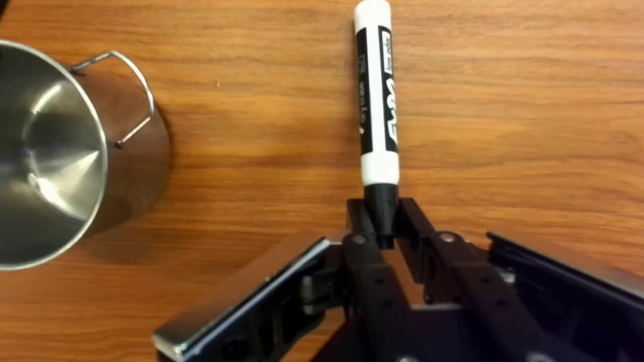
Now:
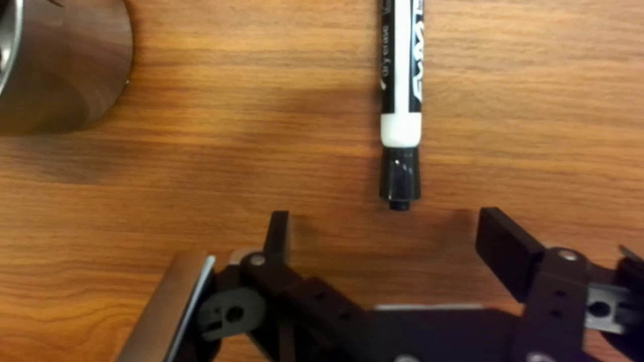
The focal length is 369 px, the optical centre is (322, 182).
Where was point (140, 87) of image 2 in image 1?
[174, 184]
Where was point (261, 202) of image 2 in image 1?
hidden
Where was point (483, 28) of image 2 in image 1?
[449, 133]
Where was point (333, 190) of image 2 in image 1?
hidden
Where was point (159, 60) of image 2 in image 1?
[190, 163]
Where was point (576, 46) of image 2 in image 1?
[523, 145]
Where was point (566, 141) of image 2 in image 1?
[521, 219]
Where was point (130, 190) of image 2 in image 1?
[166, 268]
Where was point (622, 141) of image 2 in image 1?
[566, 217]
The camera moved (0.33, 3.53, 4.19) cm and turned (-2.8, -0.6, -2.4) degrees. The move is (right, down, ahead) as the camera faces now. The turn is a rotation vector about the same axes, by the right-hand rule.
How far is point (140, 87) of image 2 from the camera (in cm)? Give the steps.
Match in image 1: (174, 184)
Lens distortion: small
Without the rotation = (174, 184) rotated by (2.8, 0.6, 2.4) degrees = (179, 160)
Shift in y = 160 - 87 = 73 px
Pixels from centre = 160 - 182 = -22 px
Depth = (focal length × move down - pixels from centre × move ahead) / shift = (369 × 3.53 - (-22) × 4.19) / 73 = (1302.57 - (-92.18)) / 73 = 1394.75 / 73 = 19.1 cm
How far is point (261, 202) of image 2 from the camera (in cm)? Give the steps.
Match in image 1: hidden, so can't triangulate
Depth by eye ≈ 19.2 cm
